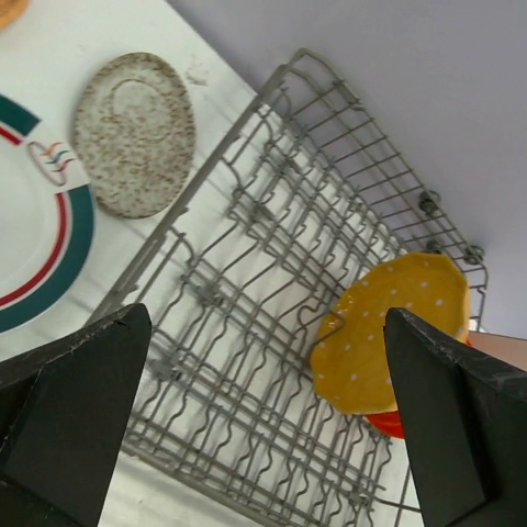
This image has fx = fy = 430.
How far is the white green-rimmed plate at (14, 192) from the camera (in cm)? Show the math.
Physical size ≈ 17.6 cm
Edges: (15, 103), (15, 326)
Size in the image = 326 − 103 = 223 px
Depth = focal length × physical size ÷ size in the image = 430 × 17.6 ÷ 223 = 33.9 cm
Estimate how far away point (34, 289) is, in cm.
33.0
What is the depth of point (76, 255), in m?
0.35
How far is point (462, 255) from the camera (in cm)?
64.9
